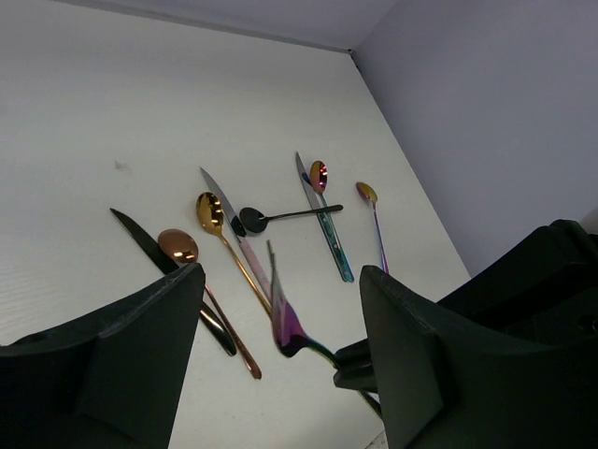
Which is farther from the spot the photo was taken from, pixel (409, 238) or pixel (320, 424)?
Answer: Pixel (409, 238).
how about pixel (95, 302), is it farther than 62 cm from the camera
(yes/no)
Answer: No.
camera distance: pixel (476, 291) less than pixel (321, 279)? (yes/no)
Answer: Yes.
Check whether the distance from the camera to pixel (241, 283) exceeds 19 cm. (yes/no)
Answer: Yes.
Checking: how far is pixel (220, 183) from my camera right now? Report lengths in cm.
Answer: About 51.0 cm.
